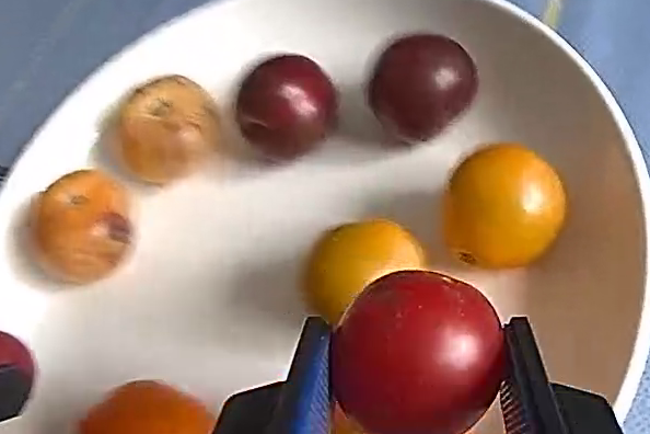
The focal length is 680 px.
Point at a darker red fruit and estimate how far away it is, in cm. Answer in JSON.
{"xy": [418, 342], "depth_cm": 10.5}
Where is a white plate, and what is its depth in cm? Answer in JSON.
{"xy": [206, 308], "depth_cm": 23.2}
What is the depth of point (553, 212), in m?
0.19
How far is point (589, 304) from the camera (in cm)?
18.4
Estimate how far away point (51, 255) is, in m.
0.23
